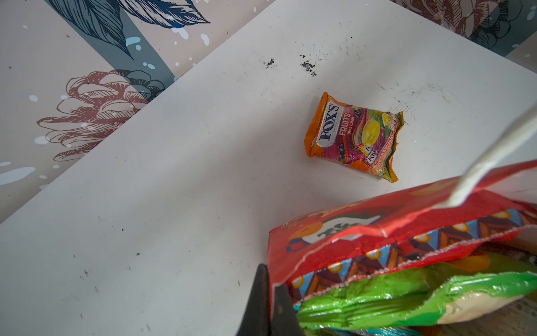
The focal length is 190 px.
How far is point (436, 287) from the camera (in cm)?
12.5
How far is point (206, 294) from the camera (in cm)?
31.2
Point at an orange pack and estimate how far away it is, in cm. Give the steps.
Pixel: (351, 135)
Opposite edges: (310, 124), (395, 146)
Apparent size = √((395 - 310)² + (146 - 124)²) = 88 px
Physical size ≈ 15.4 cm
Distance = focal length · physical size / apparent size = 190 · 15.4 / 88 = 33.2 cm
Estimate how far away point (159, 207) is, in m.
0.368
